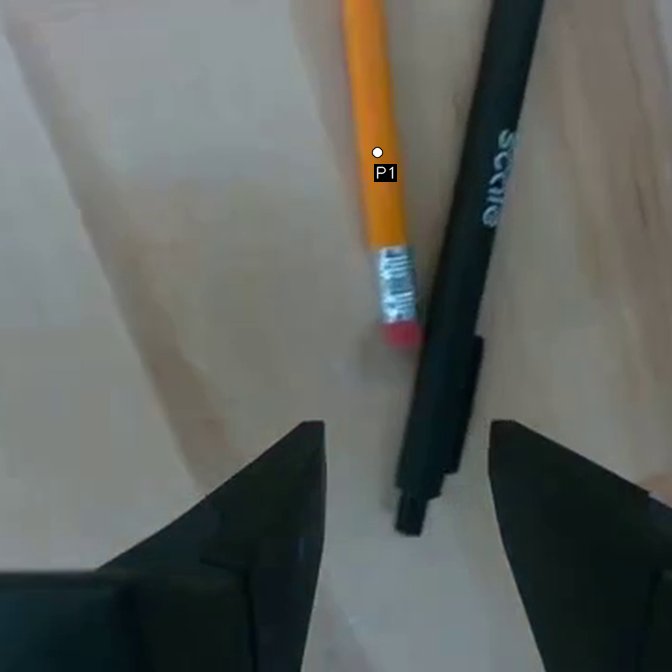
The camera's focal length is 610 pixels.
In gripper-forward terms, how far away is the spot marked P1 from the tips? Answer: 2.1 centimetres
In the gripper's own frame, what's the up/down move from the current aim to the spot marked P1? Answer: up by 5.0 centimetres
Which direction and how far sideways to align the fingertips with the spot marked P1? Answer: left by 0.6 centimetres
